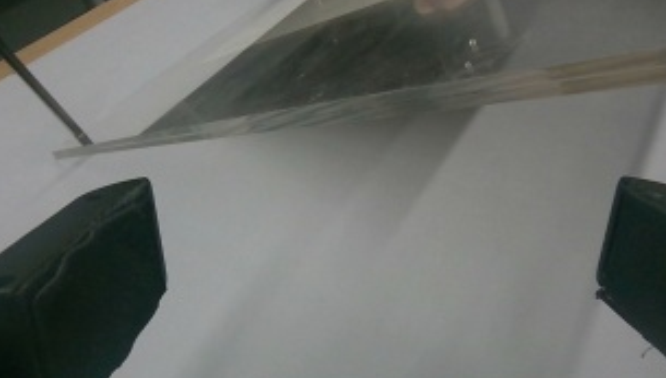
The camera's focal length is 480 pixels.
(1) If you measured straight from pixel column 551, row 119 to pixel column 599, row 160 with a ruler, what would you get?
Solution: about 0.033 m
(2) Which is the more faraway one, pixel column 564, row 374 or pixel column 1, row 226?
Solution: pixel column 1, row 226
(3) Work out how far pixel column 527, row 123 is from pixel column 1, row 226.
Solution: about 0.258 m
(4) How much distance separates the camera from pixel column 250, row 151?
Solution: about 0.241 m
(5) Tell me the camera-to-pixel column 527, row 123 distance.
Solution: about 0.218 m
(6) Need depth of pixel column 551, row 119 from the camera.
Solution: about 0.217 m
